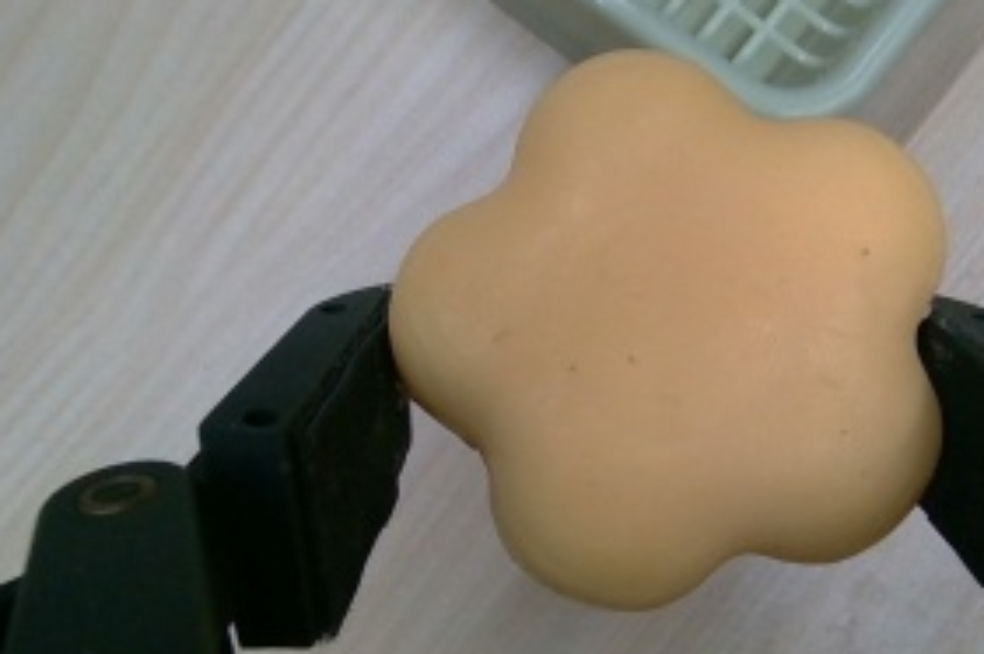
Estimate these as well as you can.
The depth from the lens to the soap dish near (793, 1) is 17.1 centimeters.
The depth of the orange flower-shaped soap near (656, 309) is 8.1 centimeters.
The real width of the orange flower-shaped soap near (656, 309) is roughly 5.7 centimeters.
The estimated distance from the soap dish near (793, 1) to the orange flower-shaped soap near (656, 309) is 12.2 centimeters.
